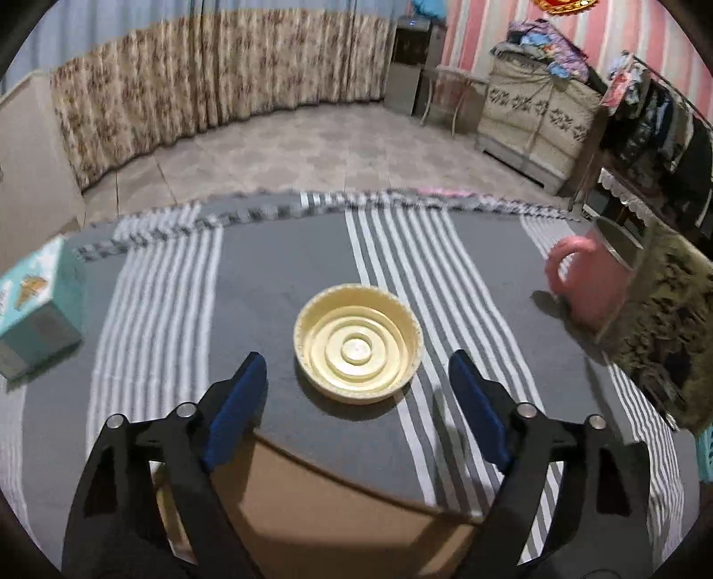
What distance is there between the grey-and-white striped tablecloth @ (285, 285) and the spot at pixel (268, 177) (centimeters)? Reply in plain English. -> Between the grey-and-white striped tablecloth @ (285, 285) and the spot at pixel (268, 177), the distance is 118.9 centimeters.
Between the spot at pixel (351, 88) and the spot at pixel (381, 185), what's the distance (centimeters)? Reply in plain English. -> From the spot at pixel (351, 88) to the spot at pixel (381, 185) it is 166.4 centimeters.
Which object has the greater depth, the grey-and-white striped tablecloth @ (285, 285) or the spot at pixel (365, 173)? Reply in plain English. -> Ranking the grey-and-white striped tablecloth @ (285, 285) and the spot at pixel (365, 173) by depth, the farther comes out as the spot at pixel (365, 173).
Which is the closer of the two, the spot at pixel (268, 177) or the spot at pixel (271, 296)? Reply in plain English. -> For the spot at pixel (268, 177) versus the spot at pixel (271, 296), closer to the camera is the spot at pixel (271, 296).
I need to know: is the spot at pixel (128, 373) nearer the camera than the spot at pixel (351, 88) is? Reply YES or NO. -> YES.
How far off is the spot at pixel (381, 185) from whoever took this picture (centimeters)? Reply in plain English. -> Relative to the camera, the spot at pixel (381, 185) sits at a depth of 120.6 centimeters.
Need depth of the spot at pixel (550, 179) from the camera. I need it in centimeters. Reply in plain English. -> From the lens, the spot at pixel (550, 179) is about 147.4 centimeters away.
